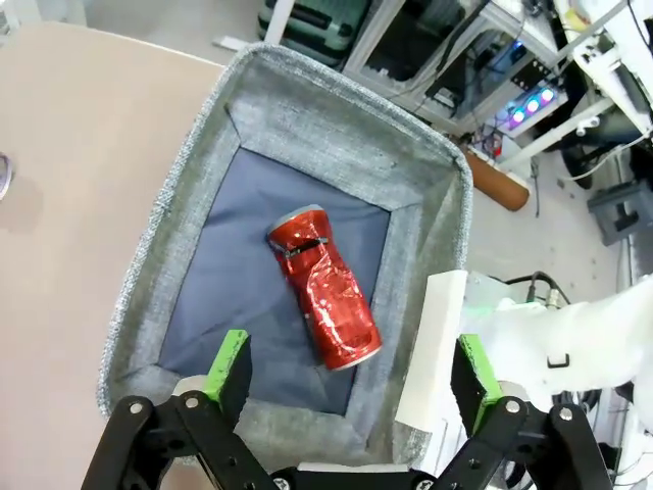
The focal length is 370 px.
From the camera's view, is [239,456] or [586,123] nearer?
[239,456]

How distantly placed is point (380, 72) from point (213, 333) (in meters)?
1.253

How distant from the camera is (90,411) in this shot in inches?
8.13

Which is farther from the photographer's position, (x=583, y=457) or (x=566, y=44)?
(x=566, y=44)

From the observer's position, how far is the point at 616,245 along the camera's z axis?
1.848 metres

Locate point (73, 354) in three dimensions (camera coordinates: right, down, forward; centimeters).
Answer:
(-18.7, 6.5, 21.3)

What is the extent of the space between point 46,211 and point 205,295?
154 millimetres

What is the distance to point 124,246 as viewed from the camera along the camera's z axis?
253 mm

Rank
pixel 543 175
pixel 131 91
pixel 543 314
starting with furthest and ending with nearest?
pixel 543 175 > pixel 543 314 > pixel 131 91

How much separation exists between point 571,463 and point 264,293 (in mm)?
238

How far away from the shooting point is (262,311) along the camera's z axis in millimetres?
272

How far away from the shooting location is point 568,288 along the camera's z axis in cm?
152.3

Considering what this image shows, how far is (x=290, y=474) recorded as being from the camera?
0.078 m

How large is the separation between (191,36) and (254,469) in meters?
1.508

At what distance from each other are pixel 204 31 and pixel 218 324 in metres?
1.389

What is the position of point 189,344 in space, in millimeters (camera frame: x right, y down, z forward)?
(-103, 57, 246)

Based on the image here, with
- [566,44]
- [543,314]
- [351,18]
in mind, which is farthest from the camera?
[351,18]

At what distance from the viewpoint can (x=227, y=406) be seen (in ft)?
0.351

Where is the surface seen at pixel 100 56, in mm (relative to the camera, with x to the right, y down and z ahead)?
(-245, -217, 288)

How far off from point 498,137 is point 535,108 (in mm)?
237

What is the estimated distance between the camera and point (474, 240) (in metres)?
1.359

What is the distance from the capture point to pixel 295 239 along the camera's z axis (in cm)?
26.7

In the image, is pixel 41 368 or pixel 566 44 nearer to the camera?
pixel 41 368
